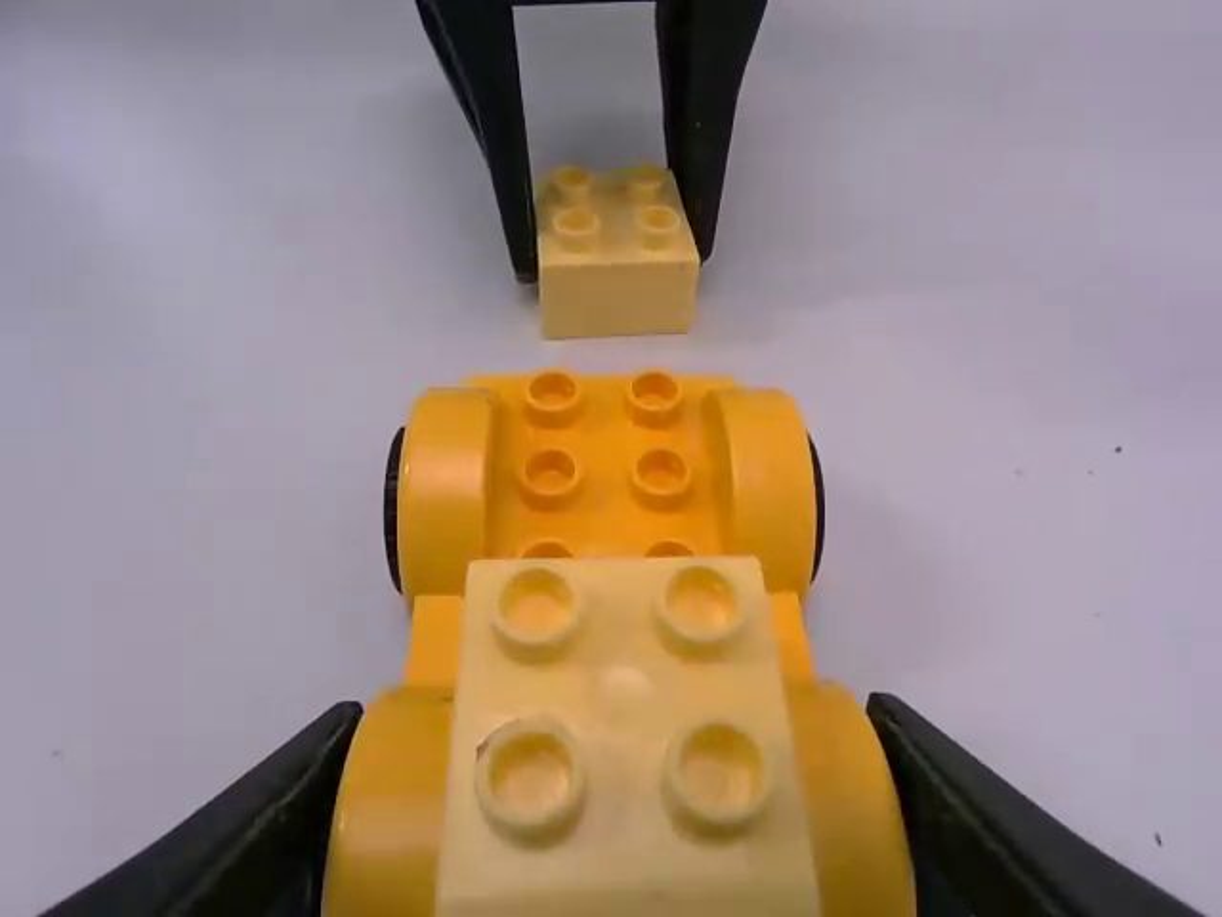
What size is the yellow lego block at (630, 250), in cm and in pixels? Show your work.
Physical size ≈ 3.2 cm
Endpoints: (540, 253), (696, 249)
Apparent size = sqrt((696 - 540)^2 + (253 - 249)^2) = 156 px
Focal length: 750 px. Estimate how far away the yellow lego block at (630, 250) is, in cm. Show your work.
Distance from the camera = focal length * physical size / apparent size = 750 * 3.2 / 156 = 15.4 cm
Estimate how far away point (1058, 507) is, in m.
0.139
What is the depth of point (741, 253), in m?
0.184
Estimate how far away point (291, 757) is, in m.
0.076
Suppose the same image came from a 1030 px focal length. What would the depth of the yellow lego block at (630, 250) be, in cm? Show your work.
Distance from the camera = focal length * physical size / apparent size = 1030 * 3.2 / 156 = 21.1 cm
